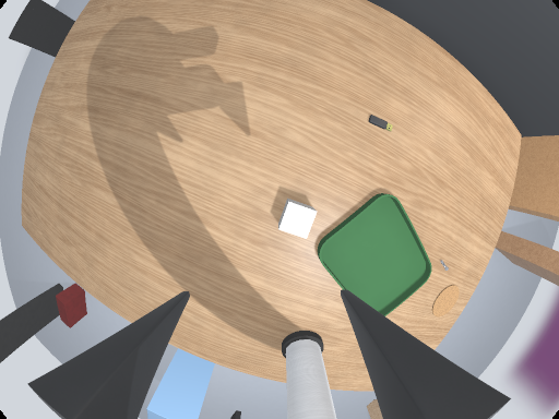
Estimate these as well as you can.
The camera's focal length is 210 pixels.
Prompt: Report the depth value at the tray at x=377, y=254.
Response: Roughly 36.2 cm

Prompt: Range to the USB stick at x=380, y=122?
Response: Roughly 31.8 cm

Prompt: Guess how far the coaster at x=445, y=300 is from the lens.
Response: Roughly 38.6 cm

Prompt: Tell me how far into the scene the block at x=297, y=218 sits, measured from the camera.
Response: Roughly 30.8 cm

Prompt: What's the z-distance of the point at x=451, y=291 from the camera?
Response: Roughly 38.2 cm

